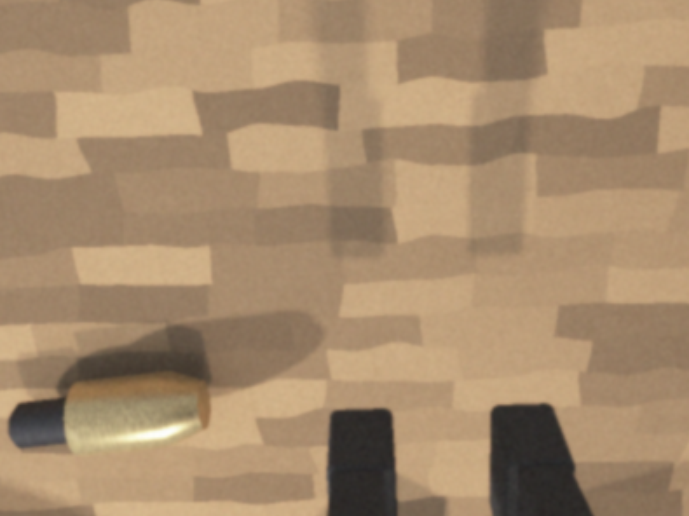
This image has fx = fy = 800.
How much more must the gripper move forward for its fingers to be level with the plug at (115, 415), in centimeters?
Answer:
2.1
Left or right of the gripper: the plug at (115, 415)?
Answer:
left
